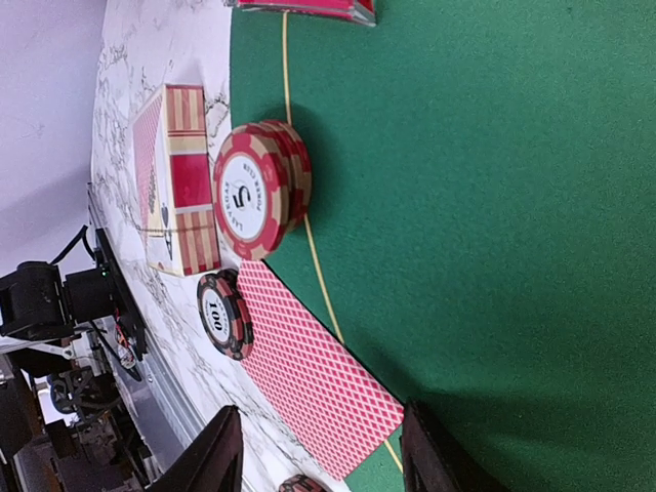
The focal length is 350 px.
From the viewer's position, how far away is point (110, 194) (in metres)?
0.350

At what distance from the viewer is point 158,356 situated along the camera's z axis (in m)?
0.304

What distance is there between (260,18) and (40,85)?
46.6cm

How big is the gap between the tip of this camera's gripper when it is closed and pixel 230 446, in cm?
2.8

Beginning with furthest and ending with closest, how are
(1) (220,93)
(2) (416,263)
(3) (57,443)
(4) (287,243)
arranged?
1. (3) (57,443)
2. (1) (220,93)
3. (4) (287,243)
4. (2) (416,263)

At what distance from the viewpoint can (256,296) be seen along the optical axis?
0.458 ft

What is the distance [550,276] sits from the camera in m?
0.061

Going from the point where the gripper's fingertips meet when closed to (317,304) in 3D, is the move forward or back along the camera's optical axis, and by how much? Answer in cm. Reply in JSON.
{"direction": "forward", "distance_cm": 2.2}

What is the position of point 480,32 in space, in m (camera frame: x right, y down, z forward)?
(0.035, -0.045, 0.061)

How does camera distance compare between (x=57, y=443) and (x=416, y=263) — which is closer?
(x=416, y=263)

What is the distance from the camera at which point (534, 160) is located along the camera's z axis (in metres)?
0.060

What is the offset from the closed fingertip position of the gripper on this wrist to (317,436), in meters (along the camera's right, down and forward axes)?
(-0.002, 0.025, 0.034)

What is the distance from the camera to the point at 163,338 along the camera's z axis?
0.899ft

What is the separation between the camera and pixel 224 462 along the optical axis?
0.244 feet

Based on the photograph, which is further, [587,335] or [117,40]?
[117,40]

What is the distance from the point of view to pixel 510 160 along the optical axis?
0.064m

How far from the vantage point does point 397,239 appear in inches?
3.48

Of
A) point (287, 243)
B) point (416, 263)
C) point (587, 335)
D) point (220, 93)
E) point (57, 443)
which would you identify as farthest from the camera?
point (57, 443)

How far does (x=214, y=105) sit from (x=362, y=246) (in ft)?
0.329

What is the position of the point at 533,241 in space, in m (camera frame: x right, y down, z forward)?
(0.044, 0.000, 0.063)

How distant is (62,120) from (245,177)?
50.1 centimetres

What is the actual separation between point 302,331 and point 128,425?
3327 millimetres

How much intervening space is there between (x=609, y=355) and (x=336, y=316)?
0.256ft

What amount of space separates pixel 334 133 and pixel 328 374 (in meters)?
0.078

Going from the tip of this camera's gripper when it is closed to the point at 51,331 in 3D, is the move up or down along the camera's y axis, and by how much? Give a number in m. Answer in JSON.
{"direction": "down", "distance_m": 0.046}

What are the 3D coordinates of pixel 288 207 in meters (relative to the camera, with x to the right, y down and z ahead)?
(-0.009, -0.010, 0.102)
